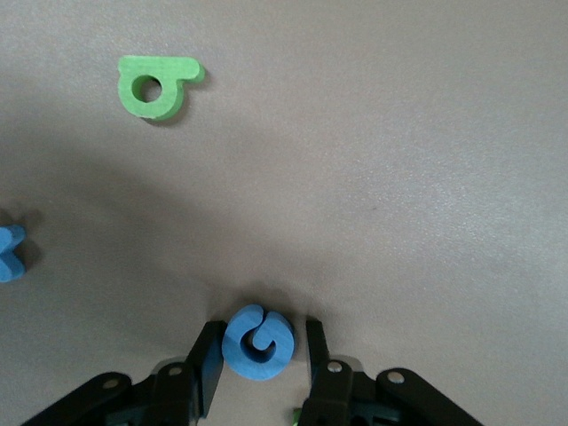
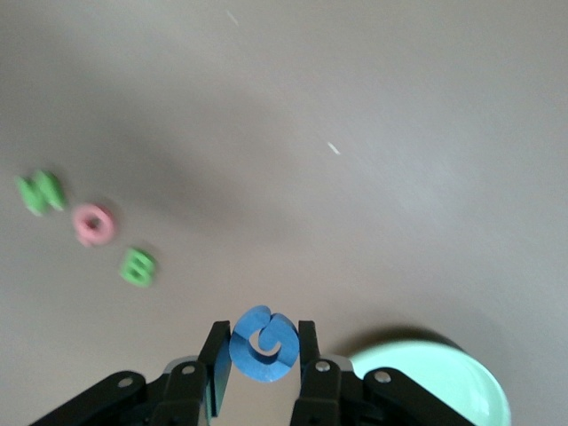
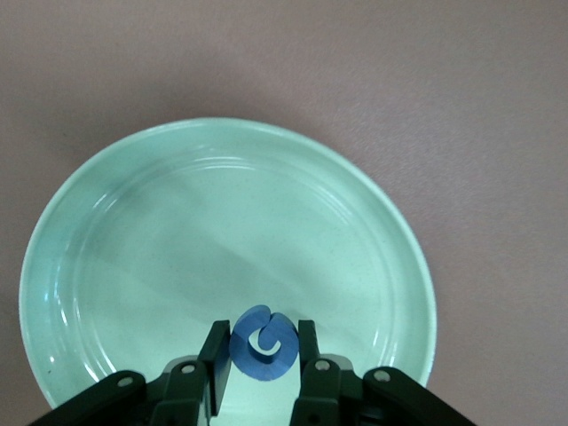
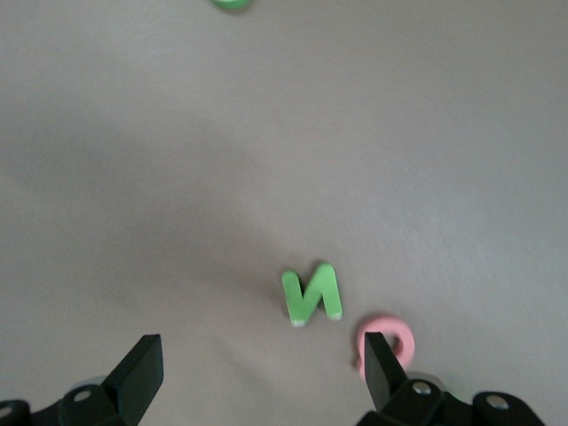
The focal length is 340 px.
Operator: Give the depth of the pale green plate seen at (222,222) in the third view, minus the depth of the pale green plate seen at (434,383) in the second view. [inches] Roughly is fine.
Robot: -7 inches
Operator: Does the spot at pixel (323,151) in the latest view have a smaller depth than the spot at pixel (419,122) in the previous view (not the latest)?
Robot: no
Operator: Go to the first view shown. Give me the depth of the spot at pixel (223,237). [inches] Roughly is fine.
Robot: around 6 inches
